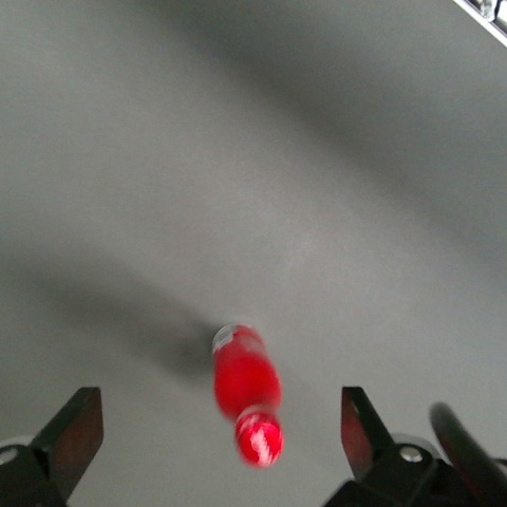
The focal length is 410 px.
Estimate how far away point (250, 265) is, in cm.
40.9
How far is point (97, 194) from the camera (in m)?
0.392
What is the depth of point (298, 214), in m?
0.413
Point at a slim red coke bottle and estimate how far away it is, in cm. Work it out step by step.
Position in the image: (248, 391)
Endpoints: (216, 397), (280, 394)
Apparent size = sqrt((280 - 216)^2 + (397 - 394)^2) = 64 px
Physical size: about 4.5 cm
Distance from the camera = focal length * physical size / apparent size = 410 * 4.5 / 64 = 28.8 cm
